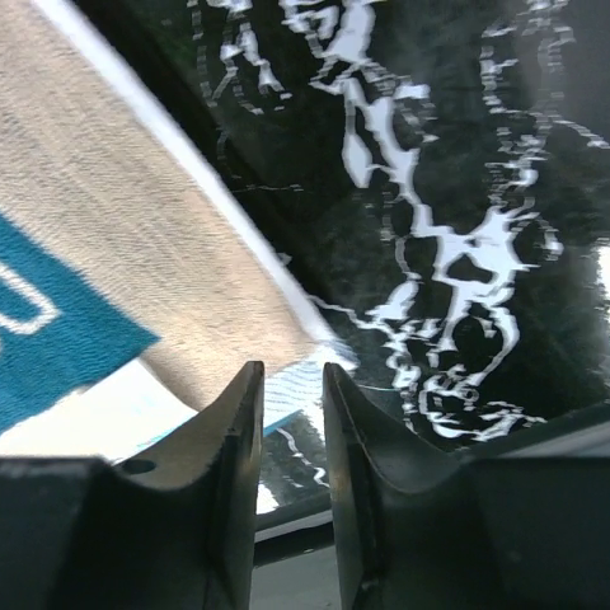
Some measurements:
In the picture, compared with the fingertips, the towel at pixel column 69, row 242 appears higher.
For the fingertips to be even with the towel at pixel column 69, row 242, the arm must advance 3.7 cm.
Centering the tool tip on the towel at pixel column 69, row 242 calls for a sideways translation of 7.1 cm to the left.
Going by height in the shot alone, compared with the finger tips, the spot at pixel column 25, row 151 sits higher.
